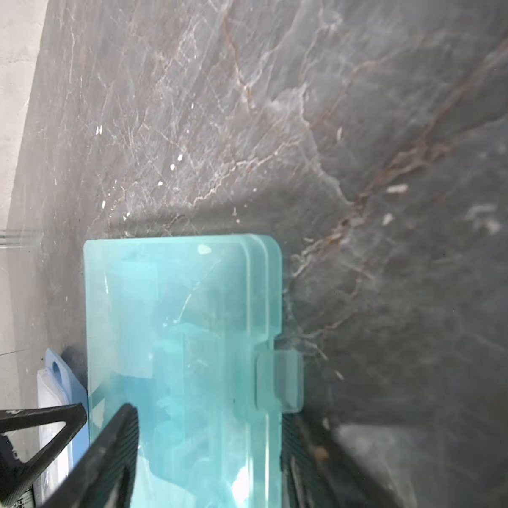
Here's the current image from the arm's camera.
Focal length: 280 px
distance gripper fingertips→the teal translucent board located at (205, 468)? (in m)
0.055

